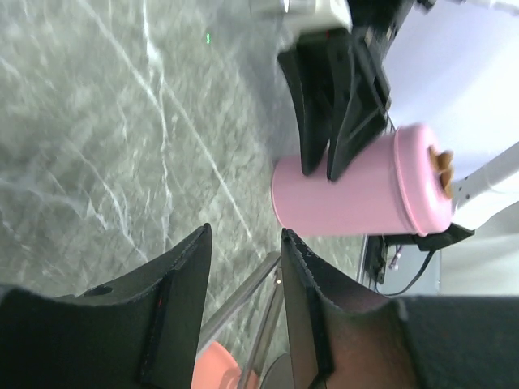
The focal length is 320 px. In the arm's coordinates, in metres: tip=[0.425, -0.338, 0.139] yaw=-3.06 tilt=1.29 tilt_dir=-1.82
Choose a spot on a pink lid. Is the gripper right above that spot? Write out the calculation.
Pink lid: pixel (427, 206)
Where the gripper would land: (125, 248)
Gap right in the picture ≈ 0.189 m
Gap up in the picture ≈ 0.042 m
Picture right, in the arm's axes = (cos(yaw), sin(yaw)) = (cos(-3.06), sin(-3.06)) = (-0.997, -0.082)
Picture up, in the arm's axes = (-sin(yaw), cos(yaw)) = (0.082, -0.997)
Move = gap right × picture right + gap up × picture up = 0.189 × (-0.997, -0.082) + 0.042 × (0.082, -0.997) = (-0.185, -0.057) m
Target = tip + move = (0.425, -0.338) + (-0.185, -0.057) = (0.240, -0.395) m
Length of the move = √((-0.185)² + (-0.057)²) = 0.194 m
Lined up (within 0.02 m)? 0.194 ≥ 0.02, so no
